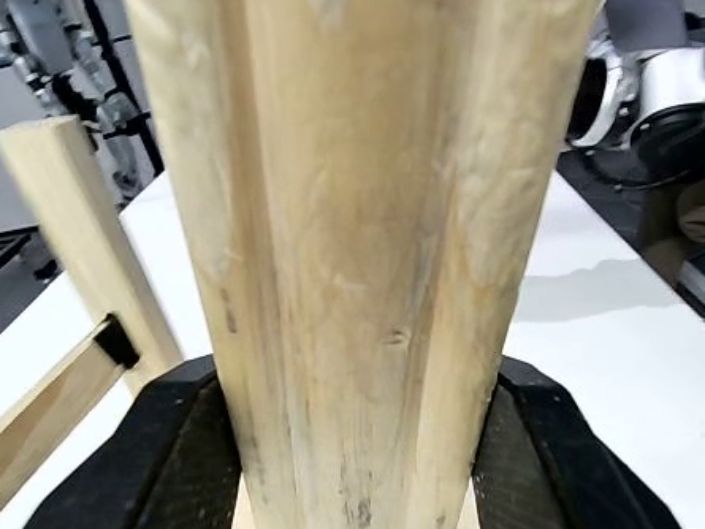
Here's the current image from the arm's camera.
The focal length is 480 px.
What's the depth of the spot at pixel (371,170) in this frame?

0.054 meters

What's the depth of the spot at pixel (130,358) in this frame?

0.251 meters

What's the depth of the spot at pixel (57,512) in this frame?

0.052 meters

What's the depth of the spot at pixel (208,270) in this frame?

0.063 meters

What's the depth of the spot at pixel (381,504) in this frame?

0.081 meters

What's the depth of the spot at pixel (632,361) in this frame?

0.344 meters

